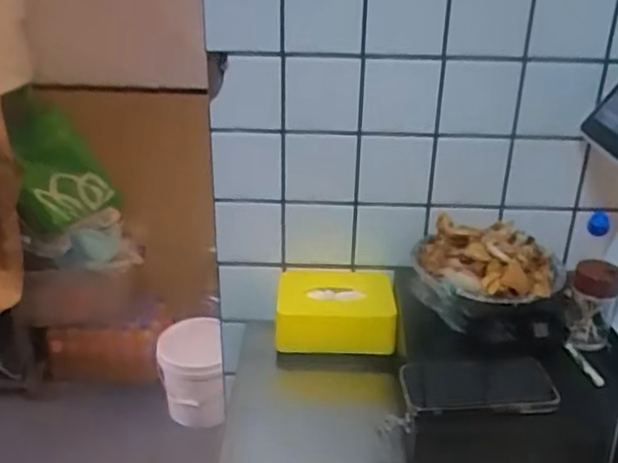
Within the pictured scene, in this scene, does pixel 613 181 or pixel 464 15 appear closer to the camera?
pixel 464 15

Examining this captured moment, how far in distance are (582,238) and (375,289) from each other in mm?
286

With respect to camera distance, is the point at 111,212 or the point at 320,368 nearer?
the point at 320,368

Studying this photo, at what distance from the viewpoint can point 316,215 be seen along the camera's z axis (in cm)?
96.8

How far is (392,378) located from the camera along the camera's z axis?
0.881 metres

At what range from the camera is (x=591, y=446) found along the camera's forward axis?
0.635 metres

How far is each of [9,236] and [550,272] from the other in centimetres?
198.9

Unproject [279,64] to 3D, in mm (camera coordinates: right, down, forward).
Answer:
(-40, -225, 877)

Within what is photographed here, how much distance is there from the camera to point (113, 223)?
2737 millimetres

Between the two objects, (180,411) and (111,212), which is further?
(111,212)

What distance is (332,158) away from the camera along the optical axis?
0.962m

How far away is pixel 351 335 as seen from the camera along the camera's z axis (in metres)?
0.873

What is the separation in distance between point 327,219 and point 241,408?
0.349 m

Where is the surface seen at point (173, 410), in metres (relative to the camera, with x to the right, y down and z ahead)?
(-0.503, 0.664, 2.412)

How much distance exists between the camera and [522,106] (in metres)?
0.783

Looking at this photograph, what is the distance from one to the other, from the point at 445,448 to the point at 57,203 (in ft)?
7.645

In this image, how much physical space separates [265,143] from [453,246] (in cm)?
30.3

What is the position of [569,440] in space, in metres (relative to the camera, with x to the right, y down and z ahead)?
(0.256, 0.205, 0.639)

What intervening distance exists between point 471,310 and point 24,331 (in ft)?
7.436

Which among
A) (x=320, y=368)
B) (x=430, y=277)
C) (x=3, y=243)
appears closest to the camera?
(x=430, y=277)

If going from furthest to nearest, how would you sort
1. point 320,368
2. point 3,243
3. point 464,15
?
point 3,243, point 320,368, point 464,15

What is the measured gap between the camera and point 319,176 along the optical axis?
3.343 feet

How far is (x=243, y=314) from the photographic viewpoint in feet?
3.434
